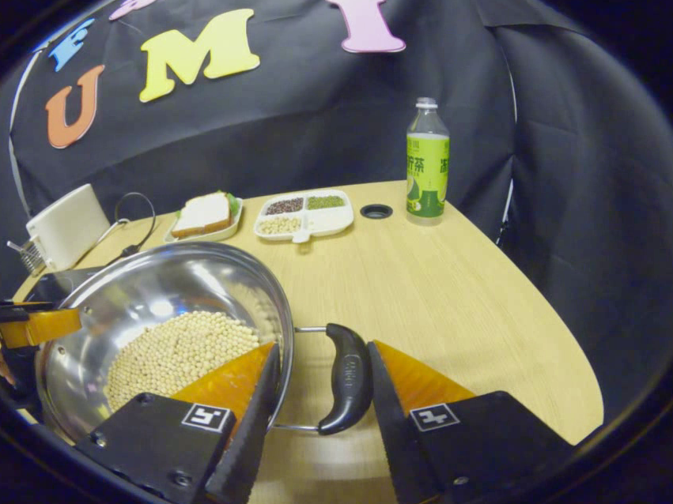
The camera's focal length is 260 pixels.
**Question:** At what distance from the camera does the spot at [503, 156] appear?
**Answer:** Depth: 58.1 centimetres.

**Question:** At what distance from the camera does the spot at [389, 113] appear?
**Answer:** Depth: 54.8 centimetres.

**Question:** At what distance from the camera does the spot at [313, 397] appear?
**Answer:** Depth: 16.5 centimetres.

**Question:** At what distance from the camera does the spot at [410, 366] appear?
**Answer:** Depth: 10.8 centimetres.

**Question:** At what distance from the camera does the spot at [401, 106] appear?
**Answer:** Depth: 53.5 centimetres.

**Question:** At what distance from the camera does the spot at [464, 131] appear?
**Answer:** Depth: 55.6 centimetres.

